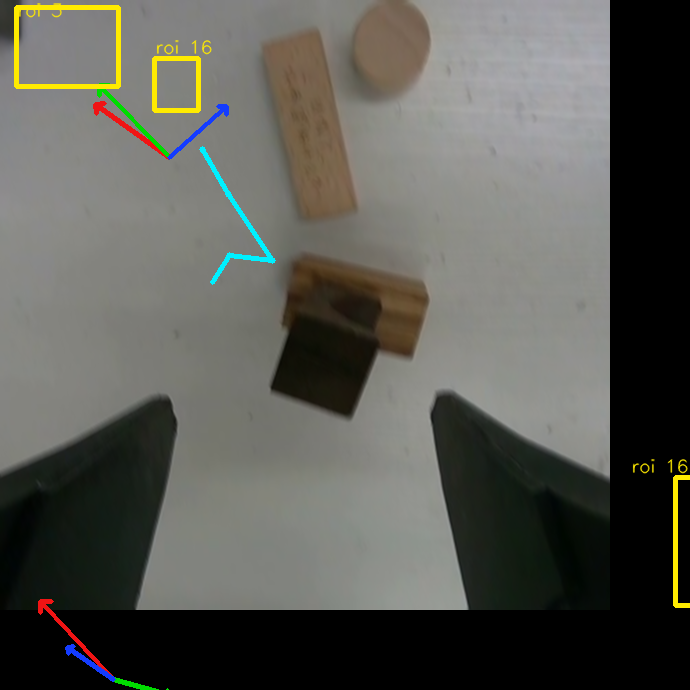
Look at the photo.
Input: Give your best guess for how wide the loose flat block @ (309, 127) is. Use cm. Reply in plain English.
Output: Best guess: 2.5 cm.
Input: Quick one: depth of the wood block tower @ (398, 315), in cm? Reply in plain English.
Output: I'd estimate 23.3 cm.
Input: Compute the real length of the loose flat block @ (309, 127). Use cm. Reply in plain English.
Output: I make the loose flat block @ (309, 127) about 7.4 cm.
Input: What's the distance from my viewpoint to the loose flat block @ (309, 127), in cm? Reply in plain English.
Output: Roughly 23.0 cm from the viewpoint.
